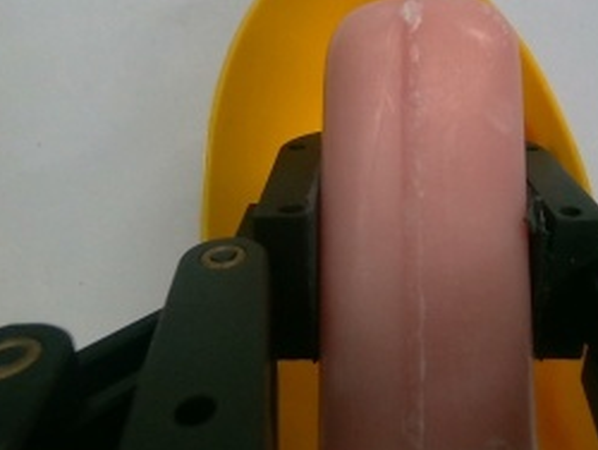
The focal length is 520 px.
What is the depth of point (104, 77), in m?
0.15
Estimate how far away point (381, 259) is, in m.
0.08
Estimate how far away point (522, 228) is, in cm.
8.4
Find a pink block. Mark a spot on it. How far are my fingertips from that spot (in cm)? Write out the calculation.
Where the fingertips would meet: at (398, 166), depth ≈ 10.8 cm
Pink block: at (426, 408), depth ≈ 7.4 cm
Forward = object depth - fingertip depth = 7.4 - 10.8 = -3.4 cm
Right of the fingertips ≈ 0.3 cm
Down from the fingertips ≈ 3.6 cm
Straight-line distance = sqrt(forward^2 + right^2 + down^2) = sqrt((-3.4)^2 + 0.3^2 + 3.6^2) = 5.0 cm
